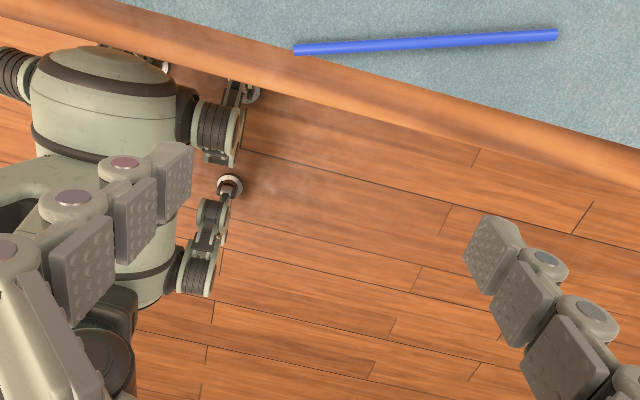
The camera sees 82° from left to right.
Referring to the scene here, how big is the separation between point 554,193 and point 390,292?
685 mm

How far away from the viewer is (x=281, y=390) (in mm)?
1795

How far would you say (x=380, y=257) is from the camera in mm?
1399

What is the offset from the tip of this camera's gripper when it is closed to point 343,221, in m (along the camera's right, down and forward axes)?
(0.079, 0.076, 1.185)

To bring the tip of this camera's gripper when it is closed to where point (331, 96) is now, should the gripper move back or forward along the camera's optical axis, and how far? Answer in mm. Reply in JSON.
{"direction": "forward", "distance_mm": 273}

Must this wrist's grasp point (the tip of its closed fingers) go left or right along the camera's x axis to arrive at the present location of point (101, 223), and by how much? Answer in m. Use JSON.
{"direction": "left", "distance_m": 0.059}

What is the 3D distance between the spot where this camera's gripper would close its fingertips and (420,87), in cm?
31.2

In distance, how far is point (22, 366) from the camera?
0.201 feet

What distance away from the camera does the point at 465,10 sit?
0.36 metres

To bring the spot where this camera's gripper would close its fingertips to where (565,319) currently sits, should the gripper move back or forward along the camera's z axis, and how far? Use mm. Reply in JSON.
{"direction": "back", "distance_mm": 51}

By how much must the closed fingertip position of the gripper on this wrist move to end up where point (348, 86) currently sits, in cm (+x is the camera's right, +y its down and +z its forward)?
(2.6, -13.1, 26.7)

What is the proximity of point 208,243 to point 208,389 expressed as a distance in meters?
1.28

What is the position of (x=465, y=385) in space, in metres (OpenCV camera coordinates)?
(0.677, 0.863, 1.708)

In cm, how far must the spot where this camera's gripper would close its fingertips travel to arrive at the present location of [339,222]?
119.2

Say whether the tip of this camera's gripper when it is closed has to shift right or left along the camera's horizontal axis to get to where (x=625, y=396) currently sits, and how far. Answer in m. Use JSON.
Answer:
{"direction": "right", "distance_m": 0.060}

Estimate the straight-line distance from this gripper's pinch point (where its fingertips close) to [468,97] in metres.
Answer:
0.32

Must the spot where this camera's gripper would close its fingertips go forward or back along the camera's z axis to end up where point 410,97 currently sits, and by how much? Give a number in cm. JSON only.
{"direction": "forward", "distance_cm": 26.9}

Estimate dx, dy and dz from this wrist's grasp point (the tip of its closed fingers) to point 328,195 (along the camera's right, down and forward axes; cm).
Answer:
(2.4, -1.8, 113.9)

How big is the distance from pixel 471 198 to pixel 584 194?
14.56 inches

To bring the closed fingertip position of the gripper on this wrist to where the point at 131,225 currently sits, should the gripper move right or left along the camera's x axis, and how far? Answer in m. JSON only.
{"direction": "left", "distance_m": 0.060}
